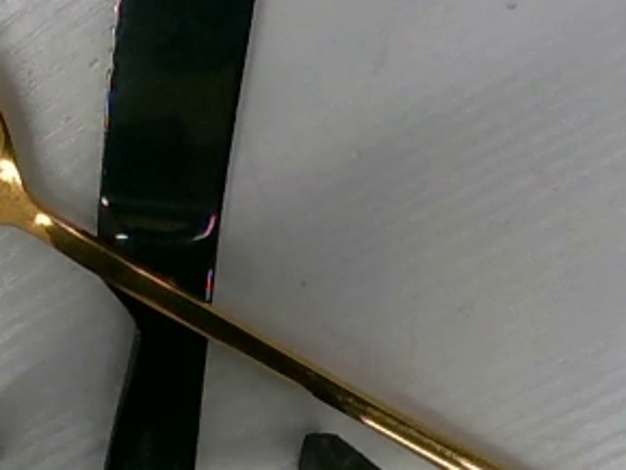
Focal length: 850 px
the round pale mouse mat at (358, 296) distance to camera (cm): not in the image
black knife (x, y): (174, 254)
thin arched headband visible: false
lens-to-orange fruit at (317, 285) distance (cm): no orange fruit in this image
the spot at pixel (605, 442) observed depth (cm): 15
